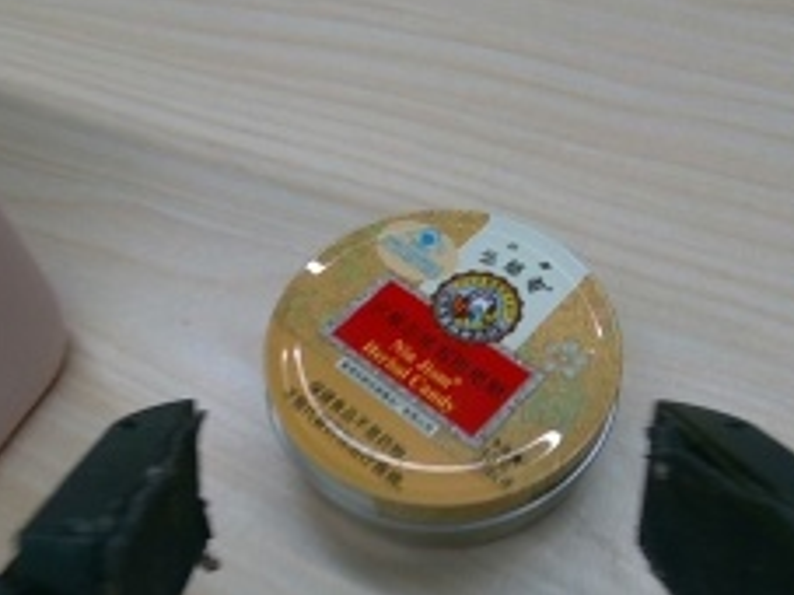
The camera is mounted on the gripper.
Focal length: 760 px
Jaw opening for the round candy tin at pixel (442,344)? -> 66 mm
